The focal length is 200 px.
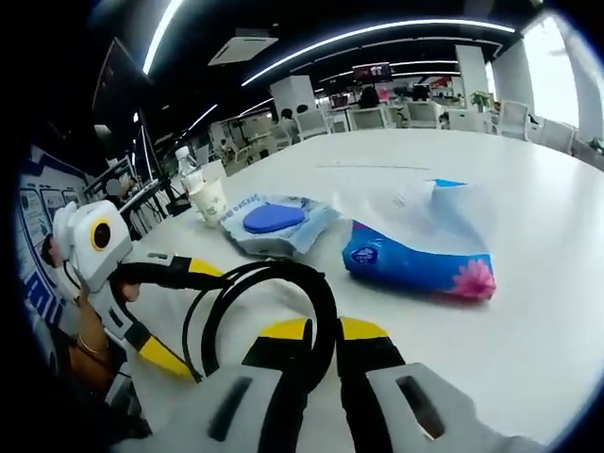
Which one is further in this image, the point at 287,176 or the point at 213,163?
the point at 213,163

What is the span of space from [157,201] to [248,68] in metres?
4.001

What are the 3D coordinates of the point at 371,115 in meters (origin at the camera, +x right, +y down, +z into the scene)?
(0.687, -1.506, 2.267)

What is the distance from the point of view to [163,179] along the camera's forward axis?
2.243 feet

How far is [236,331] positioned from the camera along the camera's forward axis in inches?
6.15

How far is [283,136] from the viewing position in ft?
10.157

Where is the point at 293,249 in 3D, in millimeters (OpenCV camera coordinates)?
(-27, 21, 210)

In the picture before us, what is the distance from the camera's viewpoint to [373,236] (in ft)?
0.540

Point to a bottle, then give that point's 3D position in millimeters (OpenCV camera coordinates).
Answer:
(187, 168), at (-286, -133, 349)

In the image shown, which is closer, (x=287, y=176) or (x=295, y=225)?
(x=295, y=225)

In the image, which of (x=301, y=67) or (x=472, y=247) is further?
(x=301, y=67)

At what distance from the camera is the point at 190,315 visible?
17.0cm

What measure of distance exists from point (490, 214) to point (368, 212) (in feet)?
0.302

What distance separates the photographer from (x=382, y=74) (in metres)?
2.349

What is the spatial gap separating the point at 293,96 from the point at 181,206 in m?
4.908

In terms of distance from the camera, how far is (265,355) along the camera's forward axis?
6.8 cm

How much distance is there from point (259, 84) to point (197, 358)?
5800mm

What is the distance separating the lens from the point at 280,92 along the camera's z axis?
4.197m
